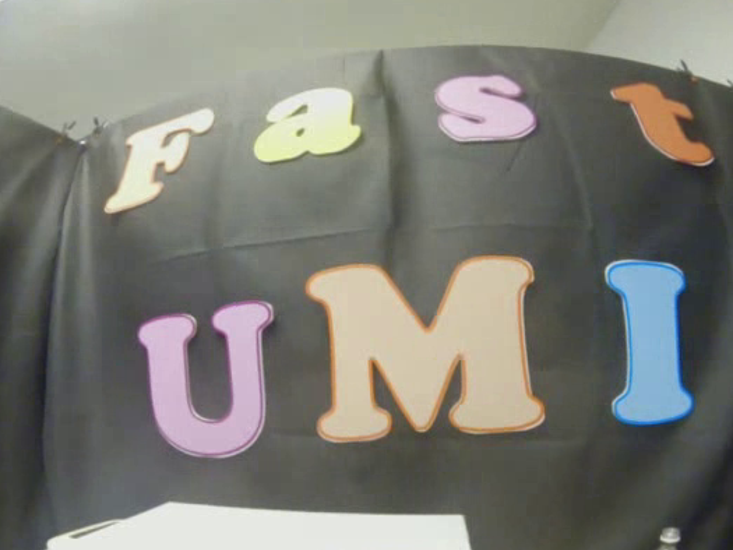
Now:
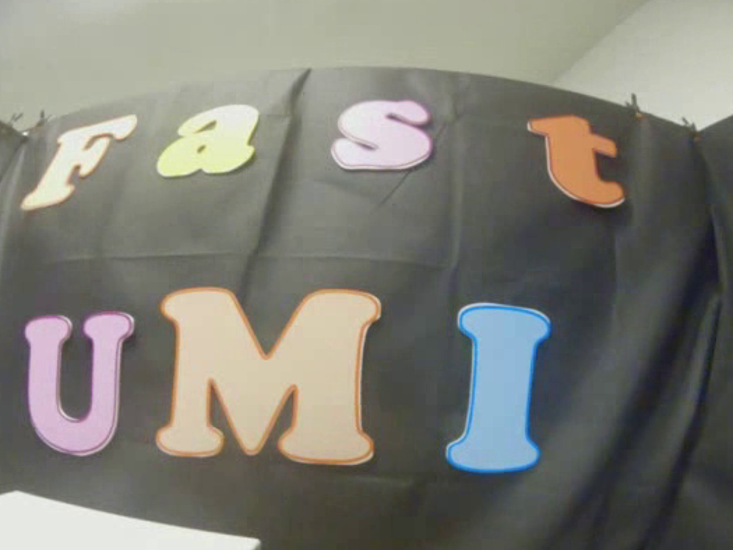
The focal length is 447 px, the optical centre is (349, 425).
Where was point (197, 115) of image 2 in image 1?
[282, 101]
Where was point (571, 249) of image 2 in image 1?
[683, 205]
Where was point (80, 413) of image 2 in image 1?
[219, 413]
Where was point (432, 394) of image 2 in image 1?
[592, 352]
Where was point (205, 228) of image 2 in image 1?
[330, 208]
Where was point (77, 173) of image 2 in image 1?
[162, 170]
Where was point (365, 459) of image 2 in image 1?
[537, 423]
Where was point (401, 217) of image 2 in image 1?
[527, 183]
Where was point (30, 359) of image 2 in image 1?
[148, 363]
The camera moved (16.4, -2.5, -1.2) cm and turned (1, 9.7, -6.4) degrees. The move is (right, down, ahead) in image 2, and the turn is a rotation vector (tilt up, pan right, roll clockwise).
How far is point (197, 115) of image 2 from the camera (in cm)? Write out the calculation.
Match in image 1: (282, 101)
Lens distortion: too large to triangulate
Depth by eye ≈ 75.0 cm
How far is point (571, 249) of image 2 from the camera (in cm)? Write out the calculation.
Match in image 1: (683, 205)
Lens distortion: too large to triangulate
Depth by eye ≈ 69.6 cm
